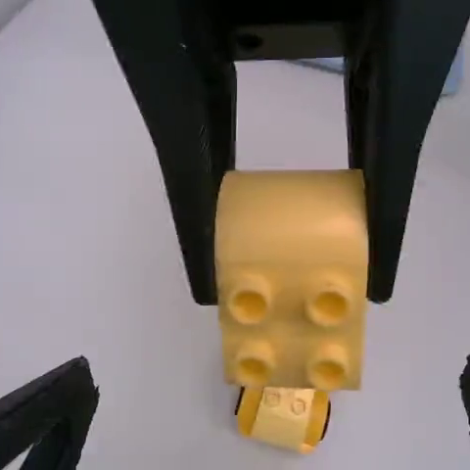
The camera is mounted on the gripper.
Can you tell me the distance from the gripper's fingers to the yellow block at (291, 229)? Close to 0.041 m.
